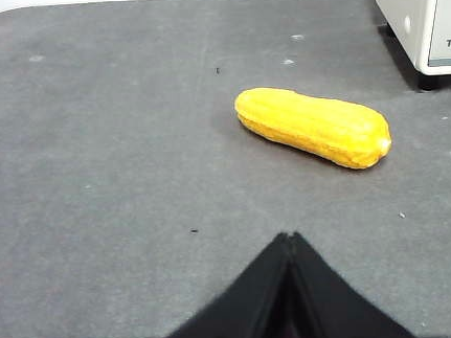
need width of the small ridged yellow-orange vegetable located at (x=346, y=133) A gripper closing on the small ridged yellow-orange vegetable located at (x=346, y=133) needs an opening of about 4.0 cm.
